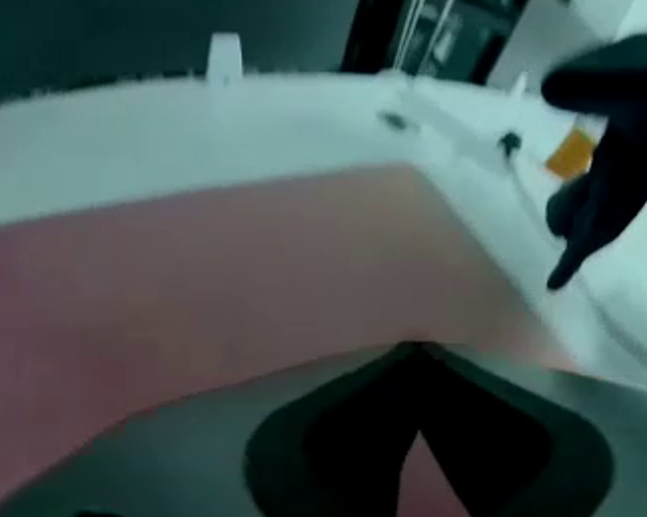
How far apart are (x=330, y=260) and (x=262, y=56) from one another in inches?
10.54

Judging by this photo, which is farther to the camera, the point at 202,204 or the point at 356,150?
the point at 356,150

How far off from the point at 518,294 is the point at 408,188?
0.14 metres

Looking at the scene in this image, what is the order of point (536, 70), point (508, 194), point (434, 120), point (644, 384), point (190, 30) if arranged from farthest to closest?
1. point (536, 70)
2. point (434, 120)
3. point (508, 194)
4. point (190, 30)
5. point (644, 384)

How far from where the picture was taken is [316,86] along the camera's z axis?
35.6 cm

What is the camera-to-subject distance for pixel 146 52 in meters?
0.27

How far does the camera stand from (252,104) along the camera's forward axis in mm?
310

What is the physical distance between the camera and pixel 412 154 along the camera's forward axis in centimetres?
31.3

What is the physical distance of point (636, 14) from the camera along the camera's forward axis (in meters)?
0.45

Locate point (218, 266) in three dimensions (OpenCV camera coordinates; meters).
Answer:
(-0.070, 0.006, 0.208)

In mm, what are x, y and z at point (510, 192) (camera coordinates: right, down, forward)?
(221, -75, 307)

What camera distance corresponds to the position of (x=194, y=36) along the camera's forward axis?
27.0 cm

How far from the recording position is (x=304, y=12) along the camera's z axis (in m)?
0.28

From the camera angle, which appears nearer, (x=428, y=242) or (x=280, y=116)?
(x=428, y=242)

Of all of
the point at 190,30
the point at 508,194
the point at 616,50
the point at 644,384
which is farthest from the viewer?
the point at 508,194

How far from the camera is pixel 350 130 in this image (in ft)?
1.04

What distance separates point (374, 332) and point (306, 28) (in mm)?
341

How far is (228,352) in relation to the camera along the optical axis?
0.591ft

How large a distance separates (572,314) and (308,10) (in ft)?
1.43

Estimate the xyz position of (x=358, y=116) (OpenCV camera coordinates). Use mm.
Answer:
(36, -169, 335)

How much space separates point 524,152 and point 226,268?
42.8cm

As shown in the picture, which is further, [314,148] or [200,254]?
[314,148]

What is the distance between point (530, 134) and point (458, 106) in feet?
0.49
